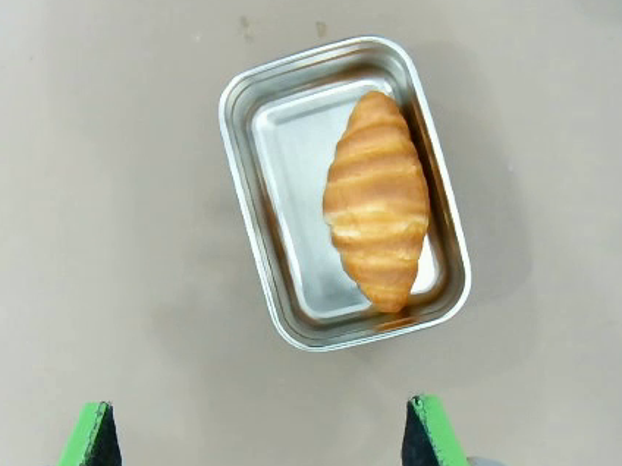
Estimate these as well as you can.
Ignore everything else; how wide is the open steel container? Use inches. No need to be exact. 5
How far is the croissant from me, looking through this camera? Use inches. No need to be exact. 13
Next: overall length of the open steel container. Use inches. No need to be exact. 8
